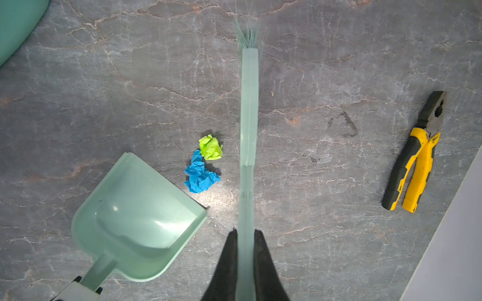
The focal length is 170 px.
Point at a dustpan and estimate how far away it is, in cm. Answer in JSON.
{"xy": [138, 220], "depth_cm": 26.3}
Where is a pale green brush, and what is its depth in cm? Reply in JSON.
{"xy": [246, 35], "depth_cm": 21.4}
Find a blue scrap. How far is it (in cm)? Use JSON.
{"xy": [203, 178], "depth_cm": 24.2}
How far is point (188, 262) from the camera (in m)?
0.288
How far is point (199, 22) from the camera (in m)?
0.208
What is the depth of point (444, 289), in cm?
33.6
